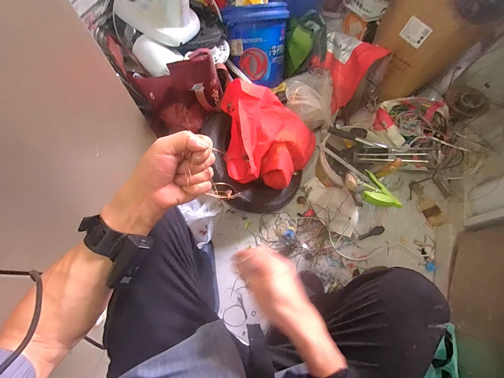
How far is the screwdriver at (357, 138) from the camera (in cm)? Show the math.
Opposite edges: (328, 128), (386, 148)
Real span parallel to the image plane ≈ 21.3 cm
Span in pixels = sqrt((386 - 328)^2 + (148 - 128)^2) = 61 px
Focal length ≈ 230 px
Depth = focal length * real span / span in pixels = 230 * 21.3 / 61 = 80.3 cm
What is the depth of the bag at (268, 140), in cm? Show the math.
Opposite edges: (268, 88), (268, 186)
Real span parallel to the image plane ≈ 30.8 cm
Span in pixels = 186 - 88 = 98 px
Depth = focal length * real span / span in pixels = 230 * 30.8 / 98 = 72.3 cm
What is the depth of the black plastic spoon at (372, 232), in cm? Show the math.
Opposite edges: (357, 236), (385, 229)
Real span parallel to the image plane ≈ 10.3 cm
Span in pixels = sqrt((385 - 357)^2 + (236 - 229)^2) = 29 px
Depth = focal length * real span / span in pixels = 230 * 10.3 / 29 = 81.7 cm
